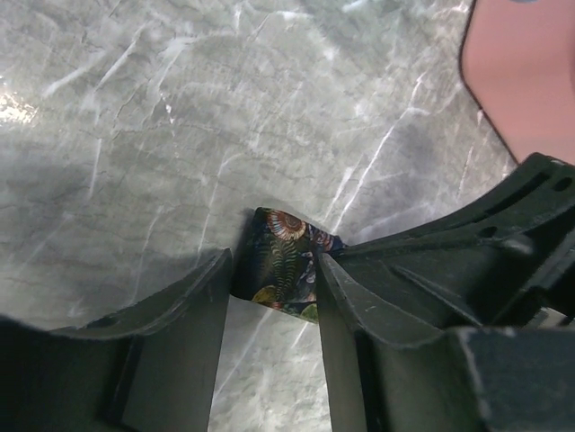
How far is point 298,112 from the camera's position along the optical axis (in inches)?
6.93

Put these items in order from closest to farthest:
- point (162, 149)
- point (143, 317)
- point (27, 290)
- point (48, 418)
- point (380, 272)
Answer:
point (48, 418) → point (143, 317) → point (27, 290) → point (162, 149) → point (380, 272)

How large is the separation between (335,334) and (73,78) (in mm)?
113

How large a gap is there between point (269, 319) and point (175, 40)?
134 millimetres

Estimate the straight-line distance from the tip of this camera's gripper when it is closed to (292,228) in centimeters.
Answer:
1.6

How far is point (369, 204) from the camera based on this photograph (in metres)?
0.225

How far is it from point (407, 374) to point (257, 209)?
0.404 feet

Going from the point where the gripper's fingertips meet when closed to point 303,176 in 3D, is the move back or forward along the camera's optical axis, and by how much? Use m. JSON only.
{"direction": "forward", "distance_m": 0.035}

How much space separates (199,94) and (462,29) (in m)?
0.240

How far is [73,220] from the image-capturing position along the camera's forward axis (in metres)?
0.118

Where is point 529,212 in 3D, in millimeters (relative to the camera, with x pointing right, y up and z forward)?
(102, 2, 145)

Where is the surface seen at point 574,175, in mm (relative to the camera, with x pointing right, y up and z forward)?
(116, 17, 140)

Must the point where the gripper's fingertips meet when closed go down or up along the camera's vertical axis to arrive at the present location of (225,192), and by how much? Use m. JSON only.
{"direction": "up", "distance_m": 0.029}

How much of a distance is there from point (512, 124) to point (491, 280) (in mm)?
222

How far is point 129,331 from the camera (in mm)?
67

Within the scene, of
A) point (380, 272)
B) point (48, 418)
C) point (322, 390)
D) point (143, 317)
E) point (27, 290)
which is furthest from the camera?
point (322, 390)

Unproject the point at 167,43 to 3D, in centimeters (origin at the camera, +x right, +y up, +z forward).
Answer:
(-4.4, 6.5, 13.0)

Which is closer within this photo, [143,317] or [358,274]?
[143,317]

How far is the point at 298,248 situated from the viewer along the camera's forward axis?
0.154 m

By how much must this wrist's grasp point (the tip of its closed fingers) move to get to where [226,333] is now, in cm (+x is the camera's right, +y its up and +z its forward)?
(-2.2, -3.7, 1.6)

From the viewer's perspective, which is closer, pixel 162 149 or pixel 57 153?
pixel 57 153

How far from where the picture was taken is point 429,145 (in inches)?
10.41

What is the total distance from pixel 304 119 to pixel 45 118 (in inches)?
4.40

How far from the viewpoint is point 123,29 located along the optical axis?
0.393ft

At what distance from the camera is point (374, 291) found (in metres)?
0.180

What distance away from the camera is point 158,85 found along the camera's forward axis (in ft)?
0.426

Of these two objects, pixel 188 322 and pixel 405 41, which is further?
pixel 405 41
